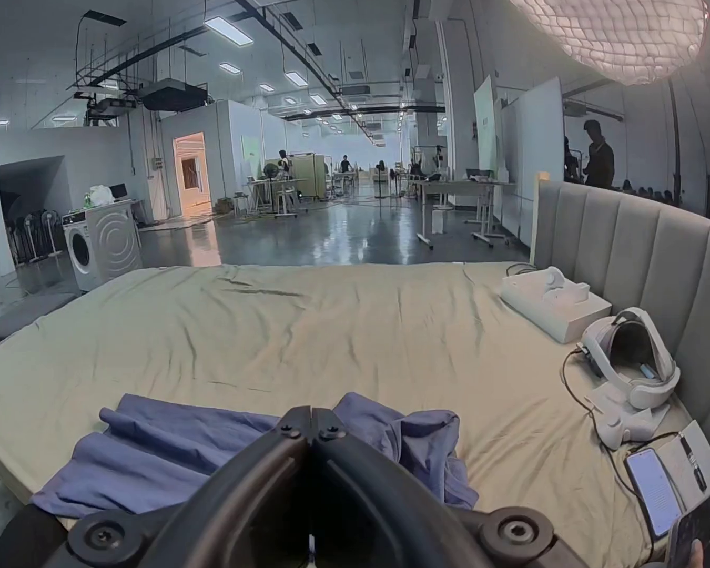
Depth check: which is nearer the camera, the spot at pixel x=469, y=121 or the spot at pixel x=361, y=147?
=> The spot at pixel x=469, y=121
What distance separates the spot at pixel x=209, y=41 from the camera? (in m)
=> ~4.67 meters
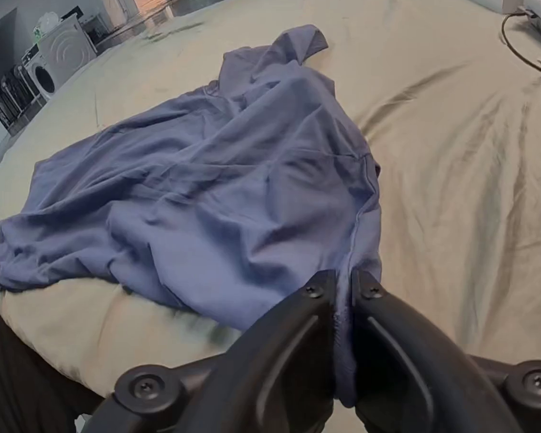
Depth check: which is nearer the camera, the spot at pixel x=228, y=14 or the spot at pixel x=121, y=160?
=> The spot at pixel x=121, y=160
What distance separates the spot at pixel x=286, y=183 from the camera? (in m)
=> ~0.17 meters
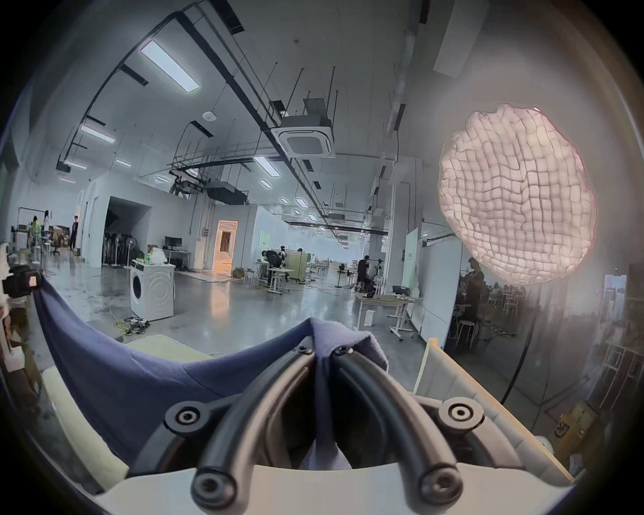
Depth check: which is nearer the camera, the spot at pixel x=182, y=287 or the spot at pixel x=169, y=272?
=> The spot at pixel x=169, y=272
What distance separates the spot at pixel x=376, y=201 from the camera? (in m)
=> ~6.98 meters
